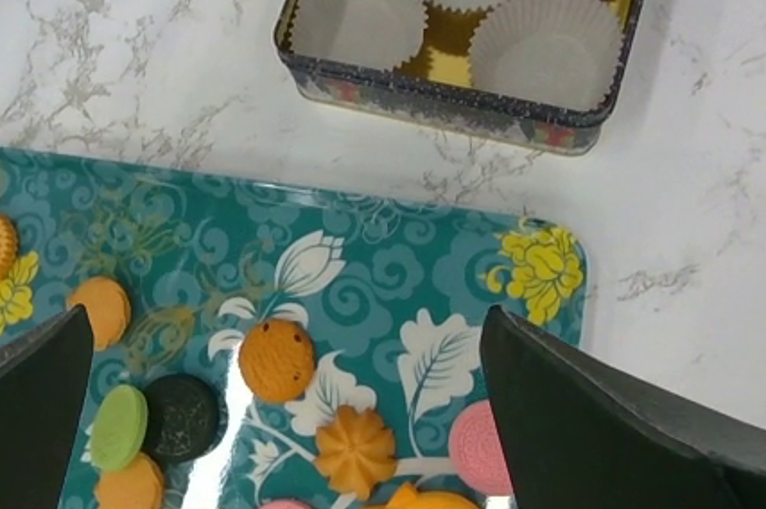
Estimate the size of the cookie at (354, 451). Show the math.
Physical size ≈ 4.0 cm
Edges: (325, 477), (386, 424)
Apparent size = √((386 - 325)² + (477 - 424)²) = 81 px
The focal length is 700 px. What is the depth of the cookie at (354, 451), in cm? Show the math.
Depth = focal length · physical size / apparent size = 700 · 4.0 / 81 = 34.6 cm
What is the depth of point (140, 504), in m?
0.355
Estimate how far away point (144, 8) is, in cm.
45.5
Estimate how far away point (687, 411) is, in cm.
8.9
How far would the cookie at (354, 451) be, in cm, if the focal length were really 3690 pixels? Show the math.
Depth = focal length · physical size / apparent size = 3690 · 4.0 / 81 = 182.2 cm
